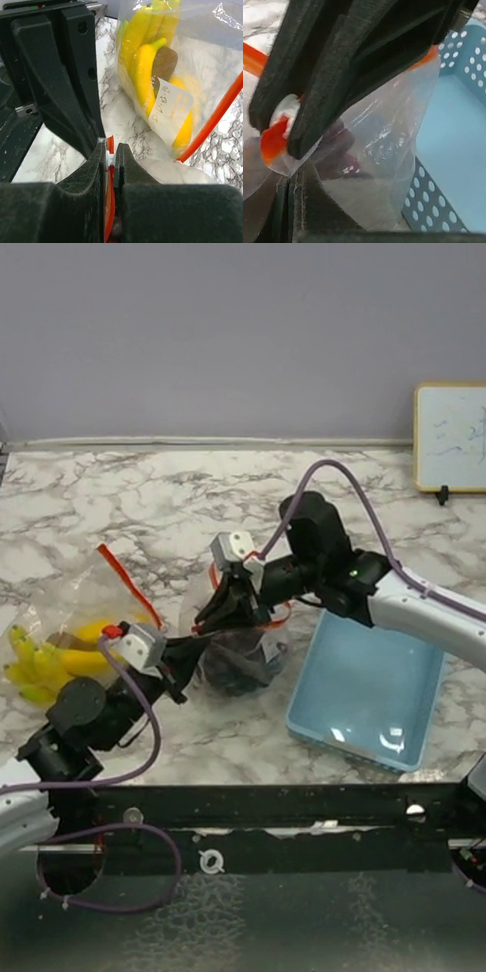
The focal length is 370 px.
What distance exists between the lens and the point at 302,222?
82 mm

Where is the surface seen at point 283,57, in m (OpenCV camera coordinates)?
(-0.026, -0.020, 0.114)

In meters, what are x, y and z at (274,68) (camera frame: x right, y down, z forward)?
(-0.029, -0.017, 0.116)

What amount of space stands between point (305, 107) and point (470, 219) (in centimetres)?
30.4

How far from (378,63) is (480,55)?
39.6cm

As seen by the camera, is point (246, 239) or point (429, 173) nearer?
point (246, 239)

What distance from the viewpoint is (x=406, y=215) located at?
1.156 ft

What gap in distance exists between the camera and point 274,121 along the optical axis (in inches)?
4.80

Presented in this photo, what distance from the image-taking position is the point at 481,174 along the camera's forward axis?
423 millimetres

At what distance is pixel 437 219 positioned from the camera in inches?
12.06

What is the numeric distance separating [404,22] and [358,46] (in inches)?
0.92

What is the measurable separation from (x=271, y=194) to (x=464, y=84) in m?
0.467

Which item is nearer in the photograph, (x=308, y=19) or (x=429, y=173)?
(x=308, y=19)

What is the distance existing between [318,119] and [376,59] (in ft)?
0.120

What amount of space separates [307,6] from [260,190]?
0.057 m

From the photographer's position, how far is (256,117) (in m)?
0.120

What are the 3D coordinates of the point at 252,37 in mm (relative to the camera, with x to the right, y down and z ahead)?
(-163, -122, 520)

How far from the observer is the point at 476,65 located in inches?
20.19

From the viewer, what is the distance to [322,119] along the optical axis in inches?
4.89

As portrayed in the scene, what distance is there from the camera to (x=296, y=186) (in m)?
0.108

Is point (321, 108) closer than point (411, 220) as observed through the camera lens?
Yes

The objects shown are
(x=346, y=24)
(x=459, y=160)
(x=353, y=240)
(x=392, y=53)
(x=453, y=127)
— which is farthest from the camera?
(x=453, y=127)

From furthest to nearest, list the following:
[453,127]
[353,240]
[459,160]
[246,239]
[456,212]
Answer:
[453,127], [459,160], [456,212], [246,239], [353,240]
